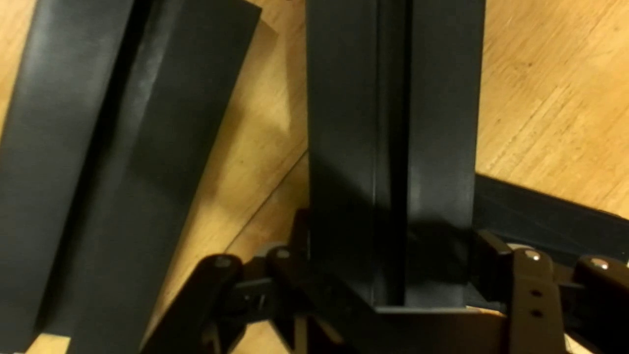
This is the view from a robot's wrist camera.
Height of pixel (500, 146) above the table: 0.00 metres
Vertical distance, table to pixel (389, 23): 0.02 metres
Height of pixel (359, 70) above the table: 0.03 metres
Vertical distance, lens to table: 0.15 metres
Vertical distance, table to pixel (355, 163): 0.03 metres
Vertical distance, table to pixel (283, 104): 0.00 metres
